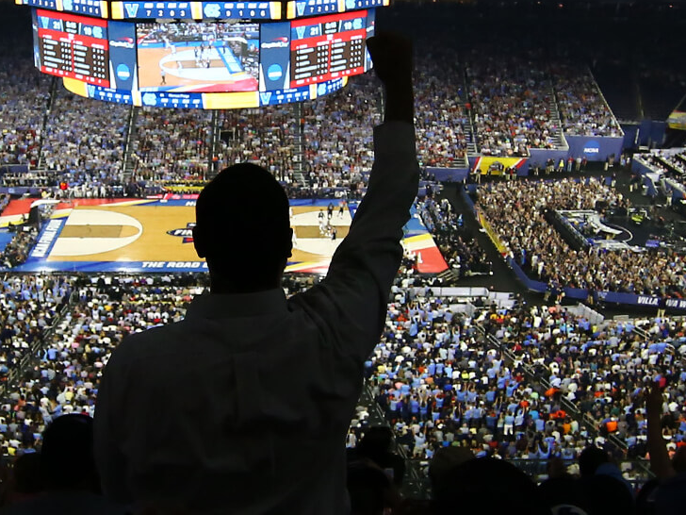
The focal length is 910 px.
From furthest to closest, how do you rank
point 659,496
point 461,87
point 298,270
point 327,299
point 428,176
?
point 461,87, point 428,176, point 298,270, point 659,496, point 327,299

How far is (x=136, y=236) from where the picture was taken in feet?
99.1

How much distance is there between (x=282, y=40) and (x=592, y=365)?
14.3m

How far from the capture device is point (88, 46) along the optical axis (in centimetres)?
2751

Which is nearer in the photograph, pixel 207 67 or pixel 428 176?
pixel 207 67

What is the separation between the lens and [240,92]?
28.3m

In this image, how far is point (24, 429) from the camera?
45.6 feet

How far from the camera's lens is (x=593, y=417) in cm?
1603

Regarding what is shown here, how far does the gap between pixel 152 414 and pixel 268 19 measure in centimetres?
2558

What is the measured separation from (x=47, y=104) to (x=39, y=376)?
26.4m

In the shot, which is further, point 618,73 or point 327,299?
point 618,73

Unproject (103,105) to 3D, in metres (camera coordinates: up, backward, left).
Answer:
(7.01, -40.78, 11.03)

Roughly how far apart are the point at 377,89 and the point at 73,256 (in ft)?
69.9

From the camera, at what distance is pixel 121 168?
118ft

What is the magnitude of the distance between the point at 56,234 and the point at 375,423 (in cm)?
1837

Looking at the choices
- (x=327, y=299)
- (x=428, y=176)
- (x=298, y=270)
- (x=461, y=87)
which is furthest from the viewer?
(x=461, y=87)

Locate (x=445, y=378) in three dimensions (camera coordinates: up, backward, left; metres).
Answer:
(-2.30, -17.57, -1.90)

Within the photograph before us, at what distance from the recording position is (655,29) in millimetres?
49234

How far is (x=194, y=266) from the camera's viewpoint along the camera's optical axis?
2784 cm

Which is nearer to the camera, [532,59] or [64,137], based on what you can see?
[64,137]

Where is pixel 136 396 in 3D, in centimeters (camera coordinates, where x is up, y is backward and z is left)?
(-32, -207, 48)

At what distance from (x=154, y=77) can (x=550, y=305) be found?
13610mm

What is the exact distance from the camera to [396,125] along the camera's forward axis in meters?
2.62
